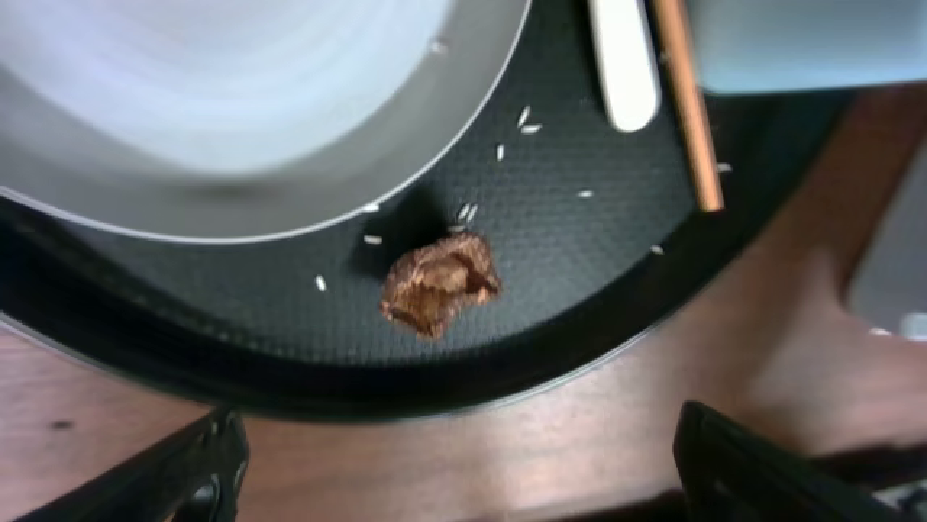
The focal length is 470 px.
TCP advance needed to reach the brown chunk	7.9 cm
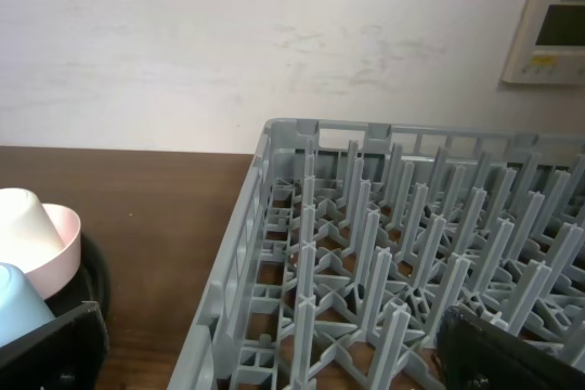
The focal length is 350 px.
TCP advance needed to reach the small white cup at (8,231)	17.4 cm
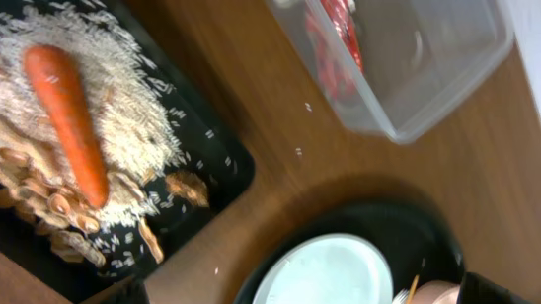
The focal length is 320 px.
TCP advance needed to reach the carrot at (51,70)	17.5 cm
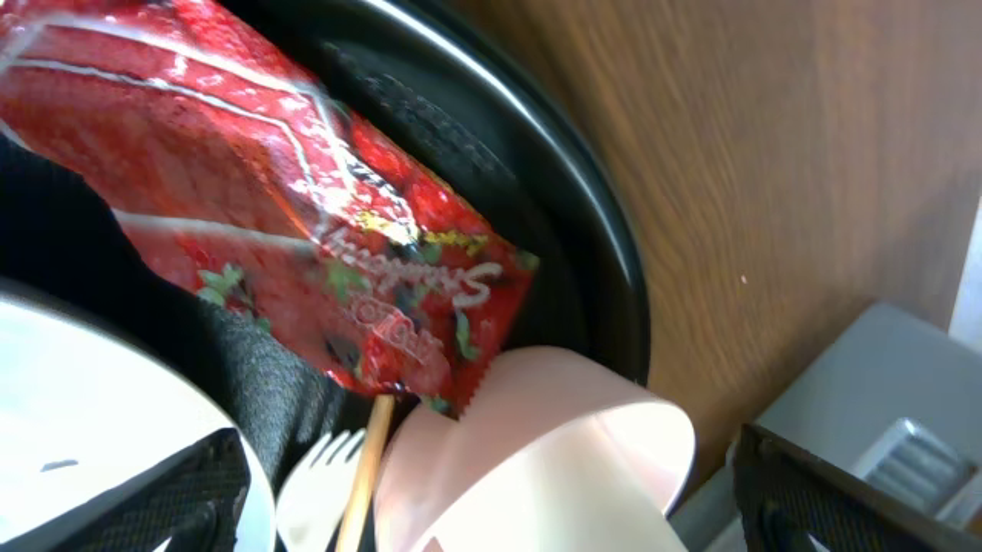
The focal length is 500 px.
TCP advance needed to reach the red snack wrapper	2.8 cm
